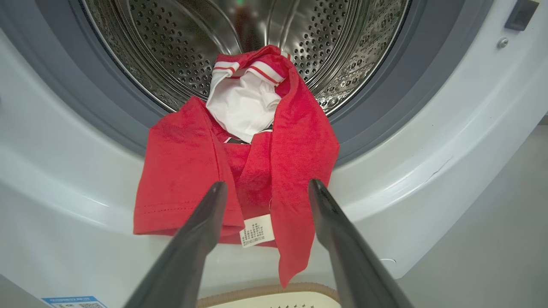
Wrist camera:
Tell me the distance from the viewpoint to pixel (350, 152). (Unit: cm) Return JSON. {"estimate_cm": 19.4}
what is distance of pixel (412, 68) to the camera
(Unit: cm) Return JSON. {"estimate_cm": 19.1}
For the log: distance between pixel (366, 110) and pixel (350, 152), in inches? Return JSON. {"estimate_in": 2.5}
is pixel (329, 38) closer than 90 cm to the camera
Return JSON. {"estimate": true}
